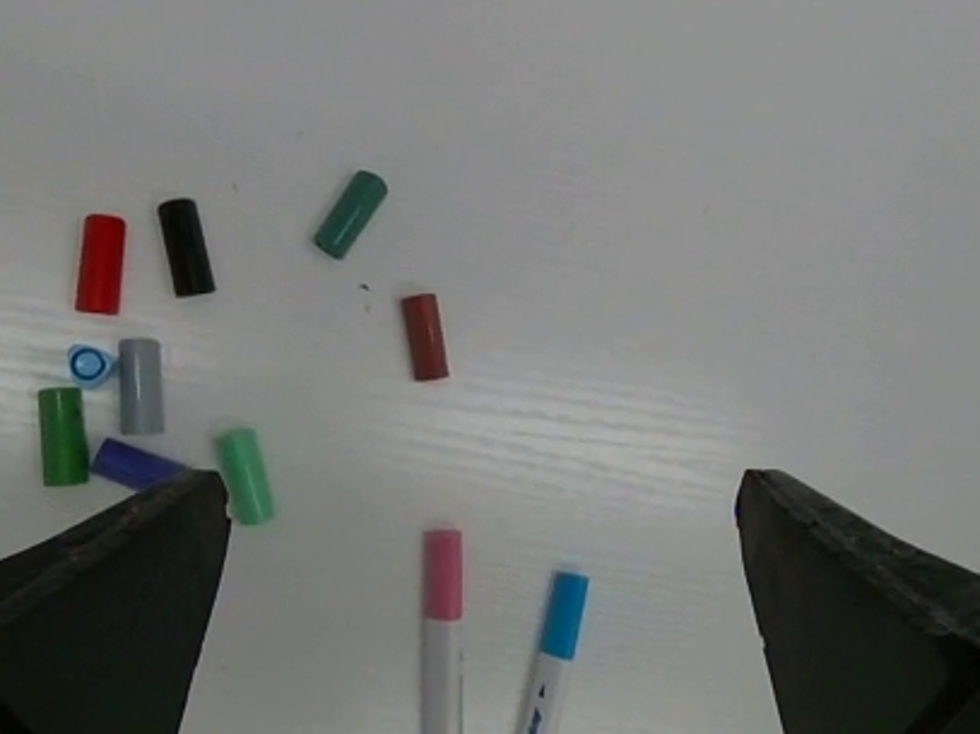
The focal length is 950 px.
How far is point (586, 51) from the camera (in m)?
0.362
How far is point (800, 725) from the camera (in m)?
0.122
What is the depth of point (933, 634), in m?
0.082
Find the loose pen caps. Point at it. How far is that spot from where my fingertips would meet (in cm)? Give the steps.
Where the fingertips would meet: at (480, 486), depth ≈ 14.9 cm
Loose pen caps: at (138, 386), depth ≈ 29.5 cm
Ahead = object depth − fingertip depth = 29.5 − 14.9 = 14.6 cm
Right of the fingertips ≈ -11.3 cm
Down from the fingertips ≈ -1.6 cm
Straight-line distance = √(ahead² + right² + down²) = √(14.6² + (-11.3)² + (-1.6)²) = 18.5 cm
